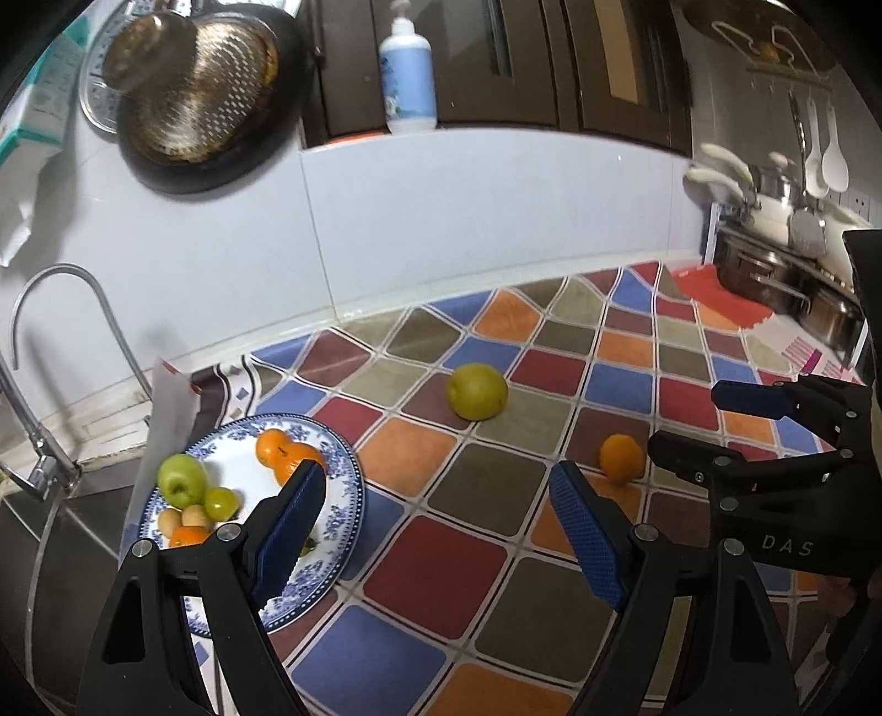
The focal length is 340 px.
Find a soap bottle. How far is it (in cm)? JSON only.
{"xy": [412, 100], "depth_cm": 28.7}
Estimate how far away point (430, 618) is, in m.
0.159
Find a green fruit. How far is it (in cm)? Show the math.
Pixel: (476, 386)
Edge pixels: (446, 392), (507, 392)
Size in the image = 507 − 446 = 61 px
Actual size ≈ 5.1 cm
Distance = focal length × actual size / size in the image = 340 × 5.1 / 61 = 28.4 cm
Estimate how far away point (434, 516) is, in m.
0.219
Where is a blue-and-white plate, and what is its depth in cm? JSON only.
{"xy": [225, 451], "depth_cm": 27.6}
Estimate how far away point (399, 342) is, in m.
0.395
